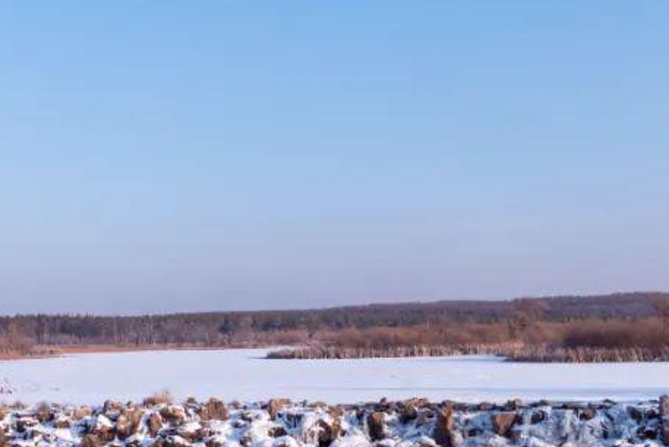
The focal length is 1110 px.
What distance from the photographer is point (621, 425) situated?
1698 cm

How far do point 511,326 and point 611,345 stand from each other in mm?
12933

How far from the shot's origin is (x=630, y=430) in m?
16.8

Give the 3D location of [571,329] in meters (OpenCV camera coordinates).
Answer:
(9.99, 4.43, 46.20)

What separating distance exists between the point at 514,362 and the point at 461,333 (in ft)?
58.0

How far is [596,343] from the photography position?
42991 mm

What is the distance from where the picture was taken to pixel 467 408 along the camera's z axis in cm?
1855

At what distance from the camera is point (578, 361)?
120 ft

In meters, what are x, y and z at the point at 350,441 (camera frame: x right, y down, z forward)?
(0.26, 3.54, 17.90)

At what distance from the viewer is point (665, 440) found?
53.7 ft

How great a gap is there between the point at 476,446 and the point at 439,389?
7.82m

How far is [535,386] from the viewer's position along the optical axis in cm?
2496

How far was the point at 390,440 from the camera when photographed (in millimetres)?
17830

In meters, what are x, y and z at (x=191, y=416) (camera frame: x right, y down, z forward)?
(-2.41, 3.27, 18.84)

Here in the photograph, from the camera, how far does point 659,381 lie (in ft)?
83.7

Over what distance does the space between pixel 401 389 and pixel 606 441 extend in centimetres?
943

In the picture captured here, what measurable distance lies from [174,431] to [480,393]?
7.55 metres
